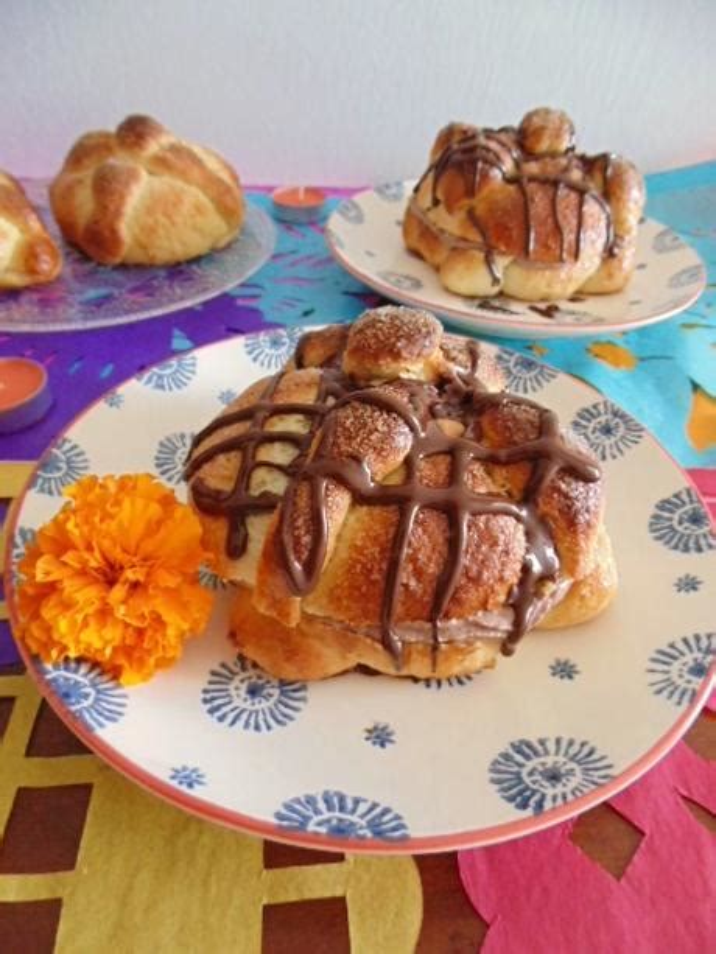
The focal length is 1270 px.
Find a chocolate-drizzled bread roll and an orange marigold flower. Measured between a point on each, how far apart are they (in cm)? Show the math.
Chocolate-drizzled bread roll: pixel (396, 506), depth ≈ 36.5 cm
Orange marigold flower: pixel (114, 578), depth ≈ 36.3 cm
Difference across the image ≈ 8.3 cm
Depth difference = 36.5 - 36.3 = 0.2 cm
Total distance = √(difference across the image² + depth difference²) = √(8.3² + 0.2²) = 8.3 cm
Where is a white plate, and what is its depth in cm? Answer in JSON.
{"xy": [509, 316], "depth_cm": 54.3}
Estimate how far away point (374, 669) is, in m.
0.379
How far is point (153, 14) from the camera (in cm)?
68.0
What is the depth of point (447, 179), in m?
0.579
